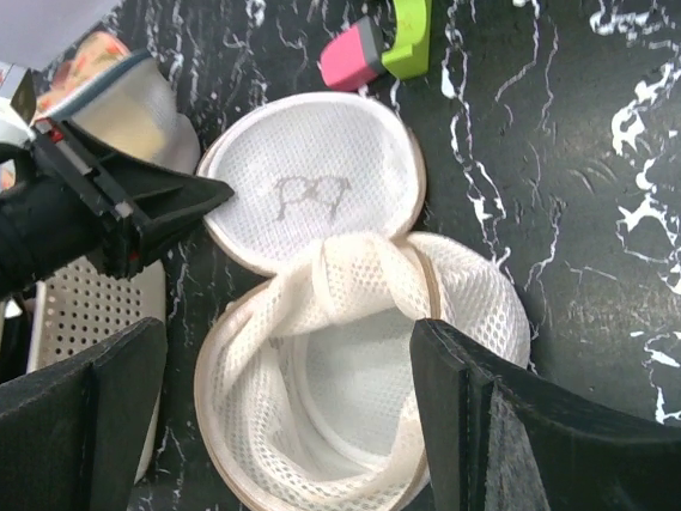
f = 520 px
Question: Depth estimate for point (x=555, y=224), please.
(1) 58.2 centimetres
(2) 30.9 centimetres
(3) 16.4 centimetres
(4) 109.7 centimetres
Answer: 2

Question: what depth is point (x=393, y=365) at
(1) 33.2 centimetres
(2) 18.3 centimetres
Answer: 1

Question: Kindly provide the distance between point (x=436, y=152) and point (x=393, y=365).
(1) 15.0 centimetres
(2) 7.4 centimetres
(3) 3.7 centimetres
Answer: 1

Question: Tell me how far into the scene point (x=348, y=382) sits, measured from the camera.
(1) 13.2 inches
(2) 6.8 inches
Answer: 1

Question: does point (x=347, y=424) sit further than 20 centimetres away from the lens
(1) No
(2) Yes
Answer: 2

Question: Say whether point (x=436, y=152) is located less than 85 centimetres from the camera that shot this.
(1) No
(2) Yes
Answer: 2

